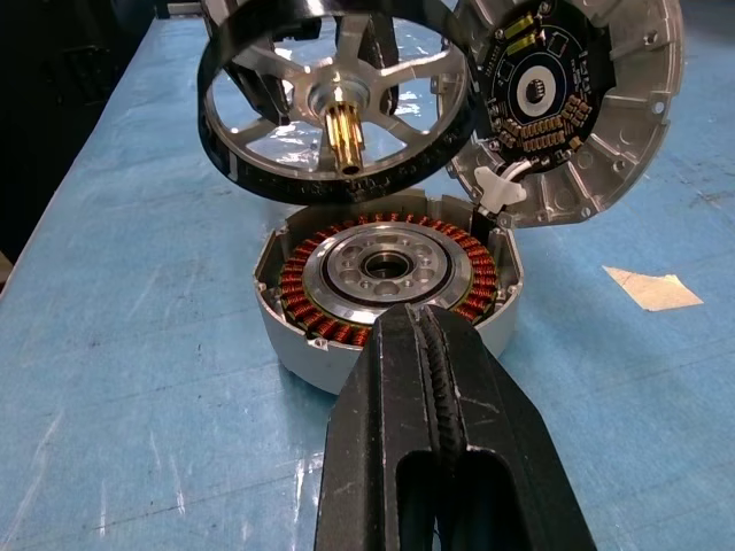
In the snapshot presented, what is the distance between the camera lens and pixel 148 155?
1.084 feet

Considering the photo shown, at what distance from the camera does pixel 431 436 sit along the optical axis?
0.062 meters

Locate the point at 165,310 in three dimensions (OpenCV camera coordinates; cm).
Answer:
(-8.8, 1.5, 20.3)

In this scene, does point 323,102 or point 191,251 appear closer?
point 323,102

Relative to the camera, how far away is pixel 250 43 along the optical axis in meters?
0.111

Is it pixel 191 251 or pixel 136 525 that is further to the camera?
pixel 191 251

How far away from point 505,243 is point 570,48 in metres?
0.066

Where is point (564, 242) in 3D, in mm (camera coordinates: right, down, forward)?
(97, -17, 216)

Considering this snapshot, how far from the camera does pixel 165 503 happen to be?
13.9cm

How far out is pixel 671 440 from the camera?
0.462 ft

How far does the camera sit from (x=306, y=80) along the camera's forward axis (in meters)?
0.135

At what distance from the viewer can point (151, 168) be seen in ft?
1.028

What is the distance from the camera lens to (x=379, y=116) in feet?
0.487

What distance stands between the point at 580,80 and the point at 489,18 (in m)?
0.041

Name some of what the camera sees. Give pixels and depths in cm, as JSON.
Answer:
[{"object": "motor housing", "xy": [385, 277], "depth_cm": 16.5}, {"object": "lid", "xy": [562, 102], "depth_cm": 14.7}]

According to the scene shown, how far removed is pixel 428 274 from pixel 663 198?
162 mm

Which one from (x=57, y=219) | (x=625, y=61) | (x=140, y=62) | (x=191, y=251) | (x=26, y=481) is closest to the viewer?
(x=625, y=61)

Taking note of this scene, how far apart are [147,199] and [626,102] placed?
0.849 feet
